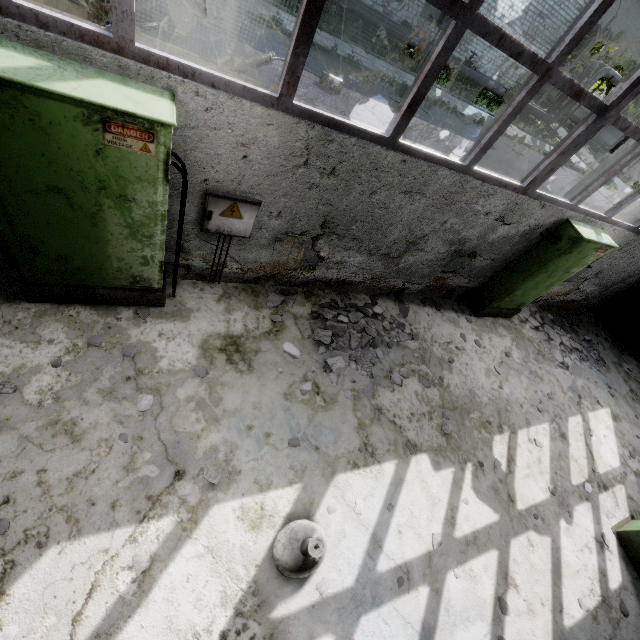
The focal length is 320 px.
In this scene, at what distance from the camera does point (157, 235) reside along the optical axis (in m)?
3.35

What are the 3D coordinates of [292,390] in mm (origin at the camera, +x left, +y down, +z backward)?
(381, 976, -4430)

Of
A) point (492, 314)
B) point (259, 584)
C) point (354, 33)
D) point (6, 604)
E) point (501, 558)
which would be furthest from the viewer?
point (354, 33)

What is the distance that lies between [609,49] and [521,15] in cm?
2994

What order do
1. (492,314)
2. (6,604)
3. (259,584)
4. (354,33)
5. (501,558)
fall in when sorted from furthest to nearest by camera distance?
(354,33)
(492,314)
(501,558)
(259,584)
(6,604)

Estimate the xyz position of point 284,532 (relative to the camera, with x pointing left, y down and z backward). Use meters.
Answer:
(0.37, 2.24, -3.37)

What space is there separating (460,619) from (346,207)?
17.0 ft

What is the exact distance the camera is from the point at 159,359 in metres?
3.92

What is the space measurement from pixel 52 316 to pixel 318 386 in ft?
11.0

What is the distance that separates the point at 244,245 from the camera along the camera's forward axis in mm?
4414

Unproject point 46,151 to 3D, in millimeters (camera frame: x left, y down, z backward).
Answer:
(2095, -1291, -2451)

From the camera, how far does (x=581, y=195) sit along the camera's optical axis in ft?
17.8

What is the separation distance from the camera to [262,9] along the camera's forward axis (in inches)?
554

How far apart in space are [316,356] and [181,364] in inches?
75.2

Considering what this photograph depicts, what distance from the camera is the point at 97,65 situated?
2.46 metres

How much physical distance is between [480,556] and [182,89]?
20.5 ft

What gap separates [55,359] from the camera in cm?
347

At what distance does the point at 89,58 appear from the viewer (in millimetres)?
2414

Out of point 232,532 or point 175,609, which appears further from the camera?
point 232,532

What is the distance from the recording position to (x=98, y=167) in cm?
264

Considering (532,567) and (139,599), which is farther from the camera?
(532,567)

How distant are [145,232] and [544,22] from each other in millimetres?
35973

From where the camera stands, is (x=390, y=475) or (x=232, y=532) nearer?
(x=232, y=532)
